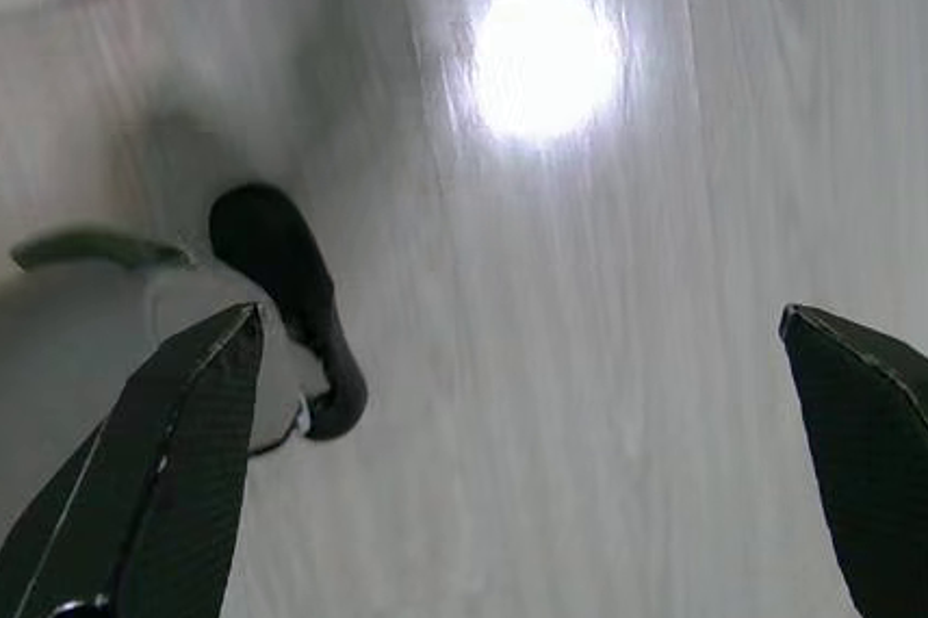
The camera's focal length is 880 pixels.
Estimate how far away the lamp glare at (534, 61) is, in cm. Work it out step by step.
Real size ≈ 10.1 cm
Edge pixels: (472, 52), (620, 74)
Size in the image = √((620 - 472)² + (74 - 52)²) = 150 px
Distance = focal length · real size / size in the image = 880 · 10.1 / 150 = 59.3 cm
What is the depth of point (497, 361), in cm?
63.0
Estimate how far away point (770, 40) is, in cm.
59.3
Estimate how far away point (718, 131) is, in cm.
60.5
